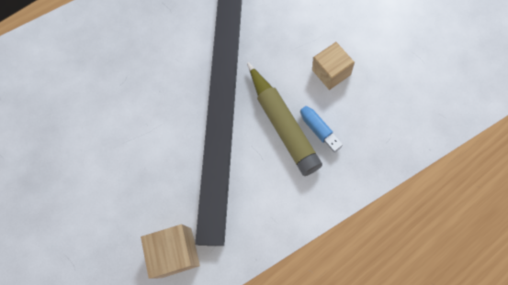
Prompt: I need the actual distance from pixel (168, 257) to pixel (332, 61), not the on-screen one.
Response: 7 inches

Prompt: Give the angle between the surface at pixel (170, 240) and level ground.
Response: 0°

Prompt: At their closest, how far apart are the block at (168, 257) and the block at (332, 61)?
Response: 6 inches

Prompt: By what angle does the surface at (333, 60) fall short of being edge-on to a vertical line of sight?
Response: 90°

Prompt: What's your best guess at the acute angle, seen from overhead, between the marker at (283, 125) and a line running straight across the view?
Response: 62°

